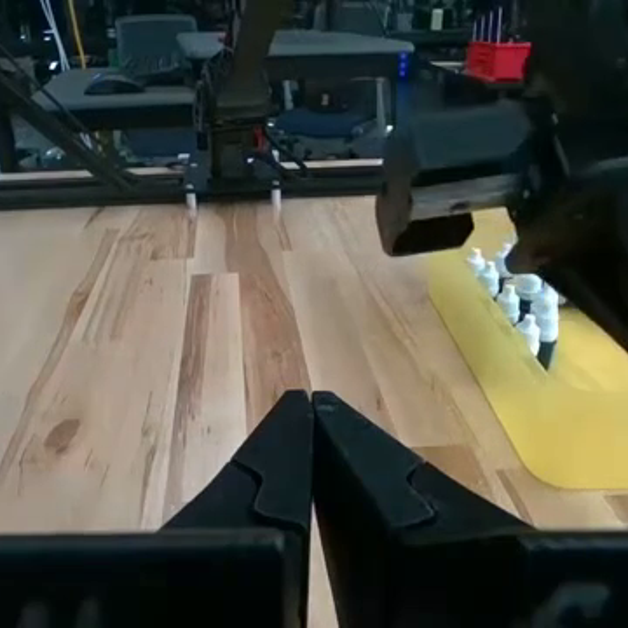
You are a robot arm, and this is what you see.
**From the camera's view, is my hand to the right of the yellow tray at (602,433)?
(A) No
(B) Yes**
(A)

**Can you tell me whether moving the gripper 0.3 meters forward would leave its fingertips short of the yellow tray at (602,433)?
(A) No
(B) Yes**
(A)

